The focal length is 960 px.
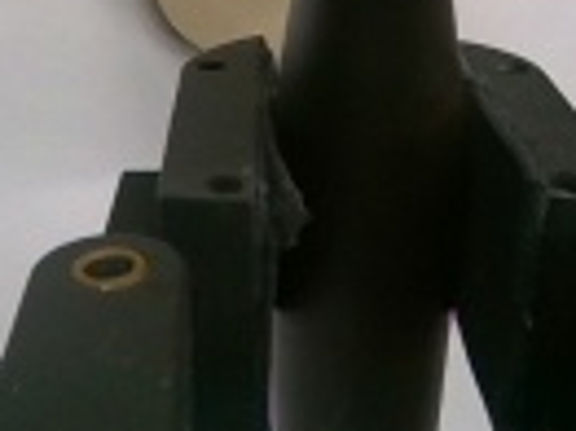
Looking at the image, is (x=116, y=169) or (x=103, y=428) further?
(x=116, y=169)

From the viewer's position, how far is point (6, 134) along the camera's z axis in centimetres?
22.4

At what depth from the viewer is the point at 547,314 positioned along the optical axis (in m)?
0.08

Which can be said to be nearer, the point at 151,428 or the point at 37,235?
the point at 151,428

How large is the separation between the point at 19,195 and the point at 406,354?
0.14m

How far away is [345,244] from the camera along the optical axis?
95 mm

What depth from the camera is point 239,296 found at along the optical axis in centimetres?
8.1

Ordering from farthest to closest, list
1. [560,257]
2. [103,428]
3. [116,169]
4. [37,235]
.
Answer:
[116,169]
[37,235]
[560,257]
[103,428]

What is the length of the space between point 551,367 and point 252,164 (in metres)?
0.03

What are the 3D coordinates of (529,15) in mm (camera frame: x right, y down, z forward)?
(98, -81, 384)

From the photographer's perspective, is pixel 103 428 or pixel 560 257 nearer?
pixel 103 428

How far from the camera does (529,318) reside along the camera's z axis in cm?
8.2

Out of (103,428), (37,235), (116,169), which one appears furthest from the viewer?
(116,169)

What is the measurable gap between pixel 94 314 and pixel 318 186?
0.03 m

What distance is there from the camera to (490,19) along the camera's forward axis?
368mm

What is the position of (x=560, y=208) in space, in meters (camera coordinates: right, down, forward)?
(0.022, -0.001, 0.078)

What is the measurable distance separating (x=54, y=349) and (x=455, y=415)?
0.21 metres

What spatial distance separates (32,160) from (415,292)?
0.487 feet

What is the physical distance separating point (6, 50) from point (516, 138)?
0.18 metres

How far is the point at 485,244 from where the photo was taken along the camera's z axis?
0.09 metres

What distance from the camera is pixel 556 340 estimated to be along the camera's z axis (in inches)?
3.28

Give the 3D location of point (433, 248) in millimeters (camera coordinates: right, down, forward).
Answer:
(14, 3, 97)

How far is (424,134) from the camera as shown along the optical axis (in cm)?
9.1
